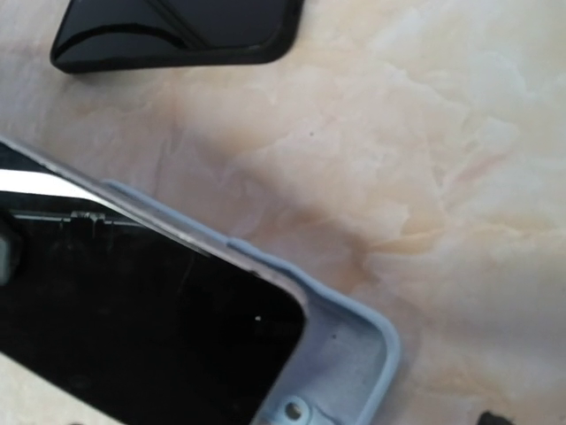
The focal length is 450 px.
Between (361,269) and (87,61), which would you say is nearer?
(361,269)

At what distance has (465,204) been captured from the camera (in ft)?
0.46

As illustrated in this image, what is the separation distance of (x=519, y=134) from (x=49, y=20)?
0.28 meters

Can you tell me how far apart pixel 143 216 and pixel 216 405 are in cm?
6.0

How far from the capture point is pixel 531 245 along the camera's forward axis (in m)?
0.13

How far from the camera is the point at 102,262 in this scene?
125 mm

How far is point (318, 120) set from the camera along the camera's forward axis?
0.557ft

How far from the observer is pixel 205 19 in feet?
0.63

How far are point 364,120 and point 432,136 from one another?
0.084ft

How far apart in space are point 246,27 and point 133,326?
0.414 feet

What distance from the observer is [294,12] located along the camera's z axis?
17.7cm

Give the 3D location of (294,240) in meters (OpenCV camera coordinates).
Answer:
(0.006, 0.010, 0.163)

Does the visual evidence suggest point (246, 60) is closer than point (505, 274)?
No

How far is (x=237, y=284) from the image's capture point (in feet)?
0.40

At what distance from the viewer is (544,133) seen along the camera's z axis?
13.5 cm

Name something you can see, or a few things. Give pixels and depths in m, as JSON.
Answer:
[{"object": "case", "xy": [358, 350], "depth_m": 0.142}]

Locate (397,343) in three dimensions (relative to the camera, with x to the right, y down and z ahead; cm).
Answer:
(3.8, 4.2, 13.8)

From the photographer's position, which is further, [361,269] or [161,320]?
[361,269]
